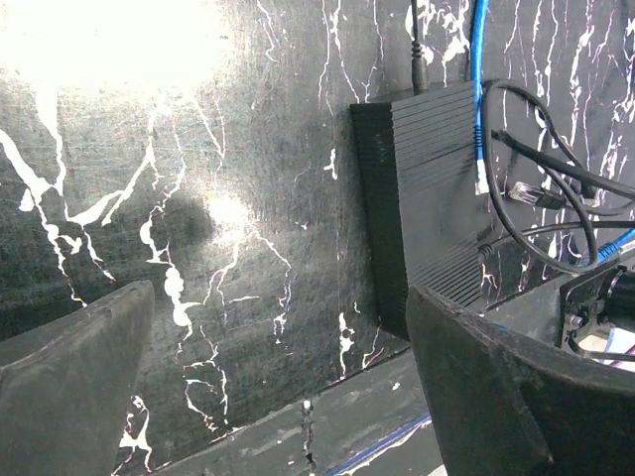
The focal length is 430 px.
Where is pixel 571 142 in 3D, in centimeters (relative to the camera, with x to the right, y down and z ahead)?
(21.5, -8.1, 37.9)

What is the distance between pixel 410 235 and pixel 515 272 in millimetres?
174

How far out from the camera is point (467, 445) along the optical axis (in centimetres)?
10.3

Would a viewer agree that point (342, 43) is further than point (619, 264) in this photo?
No

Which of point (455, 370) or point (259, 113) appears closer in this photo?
point (455, 370)

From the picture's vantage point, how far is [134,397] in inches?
7.30

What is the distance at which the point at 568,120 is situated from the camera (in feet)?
1.20

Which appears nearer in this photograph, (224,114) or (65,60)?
(65,60)

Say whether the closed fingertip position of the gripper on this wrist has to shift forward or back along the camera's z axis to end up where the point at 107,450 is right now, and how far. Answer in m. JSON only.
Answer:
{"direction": "back", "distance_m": 0.040}

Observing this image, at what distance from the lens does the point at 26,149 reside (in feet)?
0.47

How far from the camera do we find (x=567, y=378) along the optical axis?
0.07 meters

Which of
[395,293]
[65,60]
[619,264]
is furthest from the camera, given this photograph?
[619,264]

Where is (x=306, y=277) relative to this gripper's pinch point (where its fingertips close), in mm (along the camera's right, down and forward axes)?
(7, 2, 83)

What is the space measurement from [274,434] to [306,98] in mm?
185

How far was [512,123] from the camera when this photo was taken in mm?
320

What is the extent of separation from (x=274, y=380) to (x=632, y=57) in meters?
0.43

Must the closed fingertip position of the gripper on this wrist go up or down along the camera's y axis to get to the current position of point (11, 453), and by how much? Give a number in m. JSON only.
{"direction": "down", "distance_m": 0.018}

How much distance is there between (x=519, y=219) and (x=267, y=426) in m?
0.25

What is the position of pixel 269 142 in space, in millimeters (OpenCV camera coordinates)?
(-23, -45, 202)

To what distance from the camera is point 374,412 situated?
11.63 inches

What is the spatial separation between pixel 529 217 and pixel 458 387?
0.29 meters

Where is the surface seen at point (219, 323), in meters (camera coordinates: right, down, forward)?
(-0.048, 0.042, 0.205)

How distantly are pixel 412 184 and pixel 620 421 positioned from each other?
180mm

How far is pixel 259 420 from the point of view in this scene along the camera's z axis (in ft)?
0.77

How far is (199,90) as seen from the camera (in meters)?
0.18

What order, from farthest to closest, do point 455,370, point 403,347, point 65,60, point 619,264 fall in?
point 619,264 > point 403,347 > point 65,60 > point 455,370

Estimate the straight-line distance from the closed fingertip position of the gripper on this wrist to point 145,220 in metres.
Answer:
0.07
